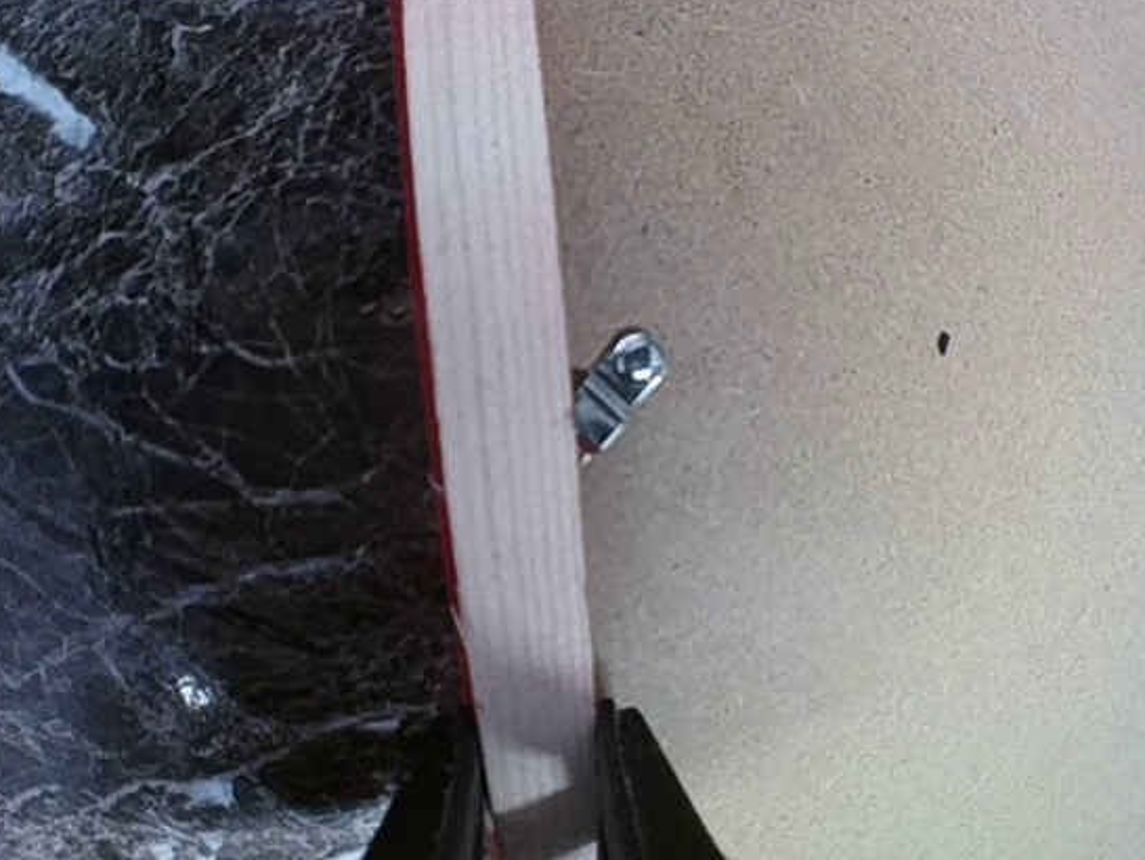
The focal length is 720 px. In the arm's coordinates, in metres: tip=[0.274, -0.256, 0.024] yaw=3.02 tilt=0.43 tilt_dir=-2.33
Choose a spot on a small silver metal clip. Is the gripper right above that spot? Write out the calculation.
Small silver metal clip: pixel (628, 372)
Going straight down, the gripper lands at: (539, 740)
Gap right in the picture: about 0.014 m
Gap up in the picture: about 0.052 m
Picture right, in the arm's axes = (cos(yaw), sin(yaw)) = (cos(3.02), sin(3.02)) = (-0.993, 0.121)
Picture up, in the arm's axes = (-sin(yaw), cos(yaw)) = (-0.121, -0.993)
Move = gap right * picture right + gap up * picture up = 0.014 * (-0.993, 0.121) + 0.052 * (-0.121, -0.993) = (-0.020, -0.050) m
Target = tip + move = (0.274, -0.256) + (-0.020, -0.050) = (0.254, -0.306) m
Length of the move = sqrt((-0.020)^2 + (-0.050)^2) = 0.054 m
Lined up (within 0.02 m)? 0.054 >= 0.02, so no
